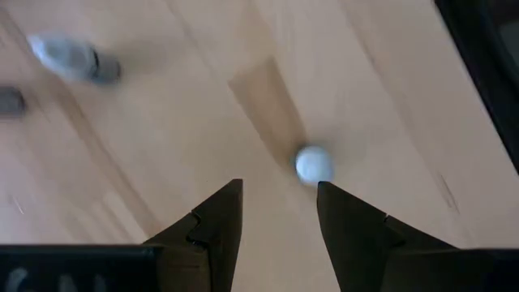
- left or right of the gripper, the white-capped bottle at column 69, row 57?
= left
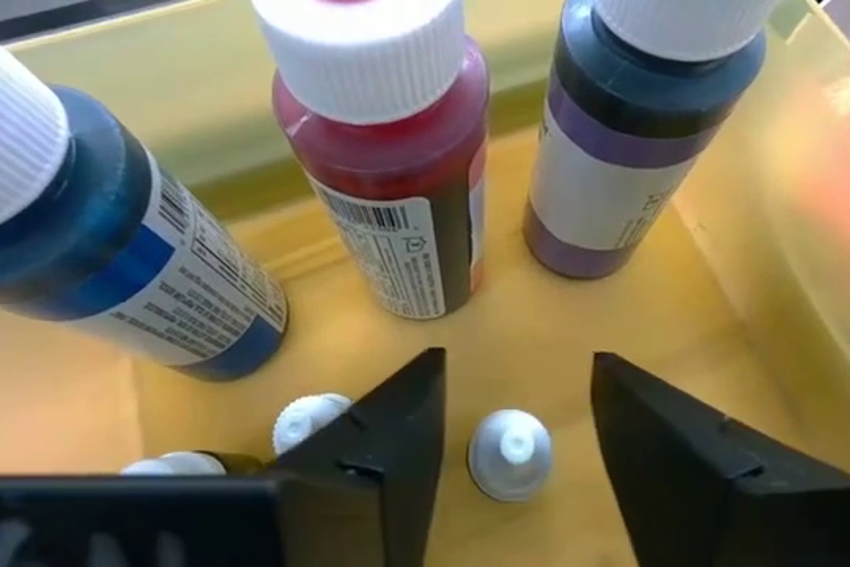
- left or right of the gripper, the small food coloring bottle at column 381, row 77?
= left
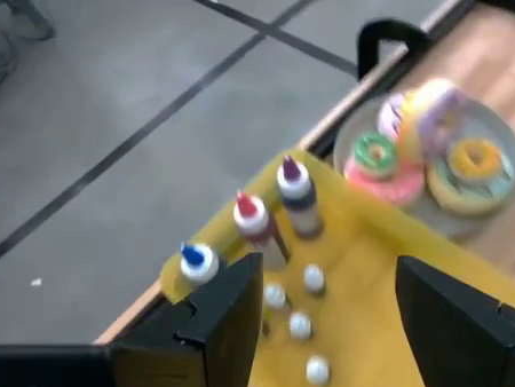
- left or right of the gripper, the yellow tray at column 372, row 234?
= right
